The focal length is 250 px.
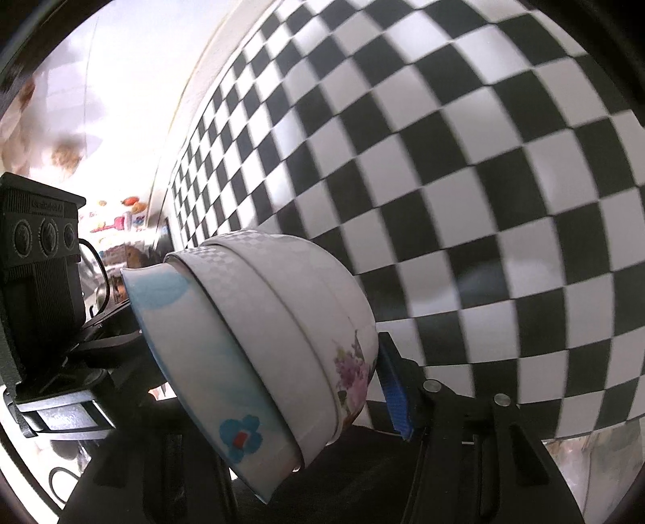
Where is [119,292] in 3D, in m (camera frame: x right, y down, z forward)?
(-0.911, 0.081, 0.809)

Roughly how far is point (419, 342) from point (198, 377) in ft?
0.588

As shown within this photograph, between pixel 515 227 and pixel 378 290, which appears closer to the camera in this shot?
pixel 515 227

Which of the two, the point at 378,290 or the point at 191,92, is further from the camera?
the point at 191,92

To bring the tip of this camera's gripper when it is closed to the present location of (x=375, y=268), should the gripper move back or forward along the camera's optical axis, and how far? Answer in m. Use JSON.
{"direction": "forward", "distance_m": 0.075}

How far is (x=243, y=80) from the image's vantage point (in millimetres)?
246

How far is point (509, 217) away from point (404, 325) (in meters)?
0.121

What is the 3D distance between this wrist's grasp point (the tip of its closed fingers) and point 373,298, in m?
0.094

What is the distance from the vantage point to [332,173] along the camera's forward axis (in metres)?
0.206

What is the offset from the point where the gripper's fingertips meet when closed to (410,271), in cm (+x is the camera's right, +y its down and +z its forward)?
(6.5, -3.8, 5.4)

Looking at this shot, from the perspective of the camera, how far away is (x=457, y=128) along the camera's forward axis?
0.414ft

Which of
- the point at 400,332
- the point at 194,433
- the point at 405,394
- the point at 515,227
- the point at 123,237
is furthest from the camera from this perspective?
the point at 123,237

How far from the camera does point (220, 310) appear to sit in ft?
0.225

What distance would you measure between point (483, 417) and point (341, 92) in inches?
9.41

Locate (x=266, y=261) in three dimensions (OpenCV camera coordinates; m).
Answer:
(-0.022, -0.004, 0.088)

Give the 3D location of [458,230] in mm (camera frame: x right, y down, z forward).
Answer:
(91, -29, 149)

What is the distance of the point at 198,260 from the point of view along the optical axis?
8.0 centimetres

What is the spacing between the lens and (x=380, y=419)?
0.243 metres

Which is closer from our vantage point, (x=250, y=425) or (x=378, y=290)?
(x=250, y=425)

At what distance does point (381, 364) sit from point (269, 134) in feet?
0.845

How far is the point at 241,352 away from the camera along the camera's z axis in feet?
0.220

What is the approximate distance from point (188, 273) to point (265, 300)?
30mm

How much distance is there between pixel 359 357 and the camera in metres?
0.091

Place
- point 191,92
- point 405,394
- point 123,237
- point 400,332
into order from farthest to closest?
point 123,237
point 191,92
point 400,332
point 405,394

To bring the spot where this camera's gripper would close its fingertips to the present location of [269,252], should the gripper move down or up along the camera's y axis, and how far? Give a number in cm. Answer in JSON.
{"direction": "up", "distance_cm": 4.5}

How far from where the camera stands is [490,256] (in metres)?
0.138

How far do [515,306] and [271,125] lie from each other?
0.945 feet
